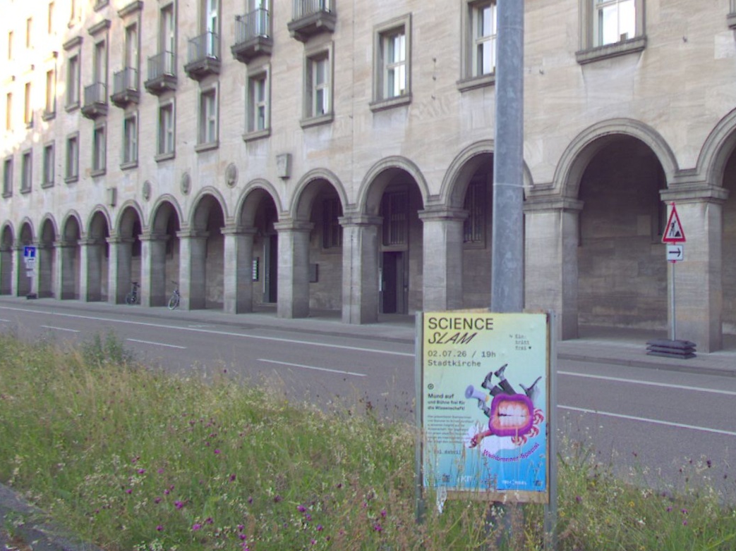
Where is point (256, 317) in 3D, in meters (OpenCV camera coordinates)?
(-4.07, 1.51, 27.18)

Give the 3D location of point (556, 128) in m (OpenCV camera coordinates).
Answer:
(4.52, -3.43, 16.35)

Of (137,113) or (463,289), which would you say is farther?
(137,113)

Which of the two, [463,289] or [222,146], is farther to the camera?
[222,146]

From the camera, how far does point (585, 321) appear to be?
64.3 ft

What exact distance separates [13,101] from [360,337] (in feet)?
131

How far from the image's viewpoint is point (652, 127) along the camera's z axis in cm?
1444

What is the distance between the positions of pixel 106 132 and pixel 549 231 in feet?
89.4

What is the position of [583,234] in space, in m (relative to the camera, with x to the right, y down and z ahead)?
(6.23, -1.12, 19.66)

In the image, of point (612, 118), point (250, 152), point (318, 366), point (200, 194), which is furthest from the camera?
point (200, 194)

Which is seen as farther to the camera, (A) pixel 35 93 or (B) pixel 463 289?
(A) pixel 35 93

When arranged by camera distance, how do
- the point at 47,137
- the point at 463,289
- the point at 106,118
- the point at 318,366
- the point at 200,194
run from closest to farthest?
1. the point at 318,366
2. the point at 463,289
3. the point at 200,194
4. the point at 106,118
5. the point at 47,137

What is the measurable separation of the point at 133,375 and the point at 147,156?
2552 centimetres

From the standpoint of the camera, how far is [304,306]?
24944 millimetres

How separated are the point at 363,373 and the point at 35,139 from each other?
3944cm

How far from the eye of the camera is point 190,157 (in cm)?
3024

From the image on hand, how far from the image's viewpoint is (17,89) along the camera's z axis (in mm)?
47579

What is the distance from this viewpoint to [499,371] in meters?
12.3

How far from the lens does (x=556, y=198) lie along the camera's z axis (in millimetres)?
16386

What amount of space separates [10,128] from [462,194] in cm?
4014

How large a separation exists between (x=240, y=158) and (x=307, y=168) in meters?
4.28

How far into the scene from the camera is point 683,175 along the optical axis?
13.9m

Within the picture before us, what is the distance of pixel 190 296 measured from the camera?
3037 centimetres
